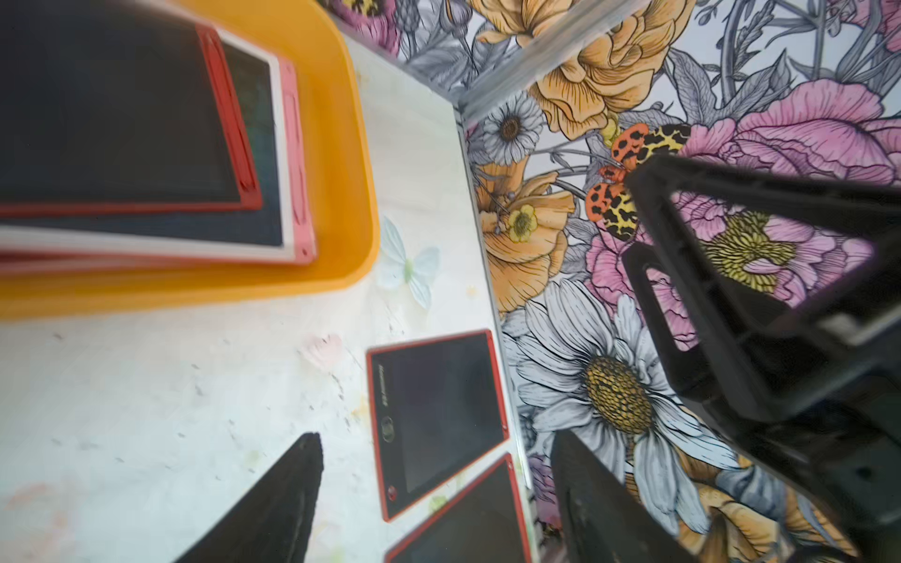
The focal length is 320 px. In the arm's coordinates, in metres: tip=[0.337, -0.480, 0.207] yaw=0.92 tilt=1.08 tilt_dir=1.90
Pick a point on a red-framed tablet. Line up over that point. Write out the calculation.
Red-framed tablet: pixel (436, 395)
Where the gripper would land: (237, 419)
Offset right in the picture: about 0.203 m
Offset up in the picture: about 0.016 m
Picture right, in the arm's axes = (cos(yaw), sin(yaw)) = (cos(0.92), sin(0.92)) = (0.606, 0.796)
Picture up, in the arm's axes = (-sin(yaw), cos(yaw)) = (-0.796, 0.606)
Move = offset right * picture right + offset up * picture up = 0.203 * (0.606, 0.796) + 0.016 * (-0.796, 0.606) = (0.110, 0.171) m
Target = tip + move = (0.337, -0.480) + (0.110, 0.171) = (0.447, -0.309) m
Length of the move = sqrt(0.110^2 + 0.171^2) = 0.203 m
Lined up before moving (within 0.02 m)? 0.203 >= 0.02, so no
